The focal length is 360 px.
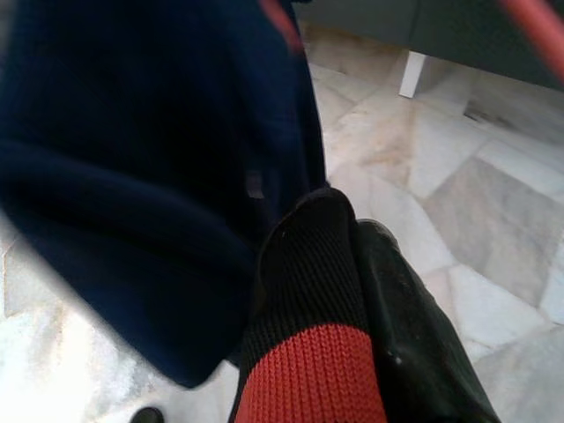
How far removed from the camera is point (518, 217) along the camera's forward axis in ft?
2.574

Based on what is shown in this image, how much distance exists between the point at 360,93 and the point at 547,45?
94.2cm

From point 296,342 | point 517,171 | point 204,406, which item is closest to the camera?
point 296,342

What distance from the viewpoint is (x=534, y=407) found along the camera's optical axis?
1.966ft

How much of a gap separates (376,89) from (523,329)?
2.237 feet

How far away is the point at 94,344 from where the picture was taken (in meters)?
0.725

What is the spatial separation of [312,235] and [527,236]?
871 mm

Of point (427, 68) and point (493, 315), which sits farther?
point (427, 68)

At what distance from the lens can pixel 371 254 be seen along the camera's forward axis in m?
0.068

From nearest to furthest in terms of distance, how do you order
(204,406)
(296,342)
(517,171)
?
(296,342), (204,406), (517,171)

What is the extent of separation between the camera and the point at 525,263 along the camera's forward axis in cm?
73.2

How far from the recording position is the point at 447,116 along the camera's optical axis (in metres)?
0.923

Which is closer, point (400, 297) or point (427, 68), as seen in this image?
point (400, 297)

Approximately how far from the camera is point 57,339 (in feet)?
2.425

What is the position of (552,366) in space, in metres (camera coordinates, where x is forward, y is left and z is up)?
(0.626, -0.479, -0.278)

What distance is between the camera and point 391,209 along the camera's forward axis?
82.3cm

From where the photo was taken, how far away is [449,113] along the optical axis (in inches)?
36.52

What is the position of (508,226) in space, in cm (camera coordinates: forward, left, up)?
(77.6, -49.8, -4.1)

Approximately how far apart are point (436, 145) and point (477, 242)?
0.264 m

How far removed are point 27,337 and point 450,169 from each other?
102.0 cm

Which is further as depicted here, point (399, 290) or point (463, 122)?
point (463, 122)

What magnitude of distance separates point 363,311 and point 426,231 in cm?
79.3

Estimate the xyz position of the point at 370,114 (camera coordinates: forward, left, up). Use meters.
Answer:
(0.962, -0.241, 0.256)
